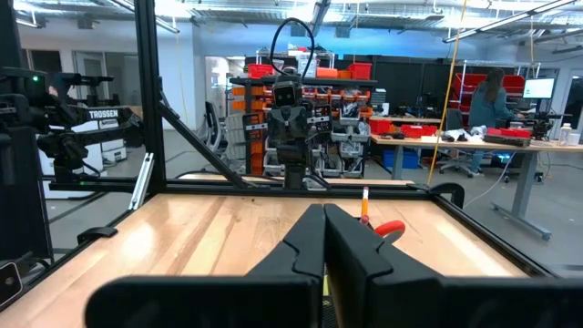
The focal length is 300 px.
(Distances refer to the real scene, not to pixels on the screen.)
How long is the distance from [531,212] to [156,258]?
3.547 m

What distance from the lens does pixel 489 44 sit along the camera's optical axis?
4744 mm

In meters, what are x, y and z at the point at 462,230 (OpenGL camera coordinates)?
(0.352, -0.135, -0.605)

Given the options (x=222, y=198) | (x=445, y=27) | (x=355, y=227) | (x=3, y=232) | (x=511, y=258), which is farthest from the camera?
(x=445, y=27)

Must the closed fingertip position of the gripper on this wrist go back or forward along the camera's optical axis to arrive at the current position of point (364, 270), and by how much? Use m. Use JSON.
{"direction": "back", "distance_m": 0.049}

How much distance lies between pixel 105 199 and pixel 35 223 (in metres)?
1.206

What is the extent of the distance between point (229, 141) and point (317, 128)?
2448 mm

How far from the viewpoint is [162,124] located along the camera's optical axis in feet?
2.432

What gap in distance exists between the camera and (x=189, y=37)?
4.653 m

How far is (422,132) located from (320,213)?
260.1 centimetres

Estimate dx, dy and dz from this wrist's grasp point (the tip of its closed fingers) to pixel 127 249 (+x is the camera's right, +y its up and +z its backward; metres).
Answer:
(-0.291, -0.124, -0.388)

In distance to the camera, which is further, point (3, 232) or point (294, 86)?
point (3, 232)

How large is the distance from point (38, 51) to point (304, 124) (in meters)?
5.682

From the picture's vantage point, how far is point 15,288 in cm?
36.4

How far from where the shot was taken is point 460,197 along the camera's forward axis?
77.6 cm

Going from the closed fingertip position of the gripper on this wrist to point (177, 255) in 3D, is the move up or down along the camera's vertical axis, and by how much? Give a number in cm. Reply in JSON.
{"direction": "down", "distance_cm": 13.0}

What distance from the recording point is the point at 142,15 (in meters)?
0.672

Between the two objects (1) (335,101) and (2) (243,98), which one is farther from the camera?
(2) (243,98)

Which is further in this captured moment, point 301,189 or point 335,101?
point 335,101

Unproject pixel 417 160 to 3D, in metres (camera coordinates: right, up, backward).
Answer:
(1.683, 0.064, -3.944)

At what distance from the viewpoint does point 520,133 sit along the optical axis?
2.335 m

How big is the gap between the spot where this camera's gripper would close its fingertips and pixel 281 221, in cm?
52.8

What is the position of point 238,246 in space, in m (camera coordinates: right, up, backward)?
(-0.096, -0.143, -0.520)

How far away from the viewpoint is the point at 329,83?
227.4 centimetres

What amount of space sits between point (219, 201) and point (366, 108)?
6.072 feet

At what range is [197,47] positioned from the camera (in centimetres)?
470.7

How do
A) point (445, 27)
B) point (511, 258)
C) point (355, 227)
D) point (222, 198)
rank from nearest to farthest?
point (355, 227), point (511, 258), point (222, 198), point (445, 27)
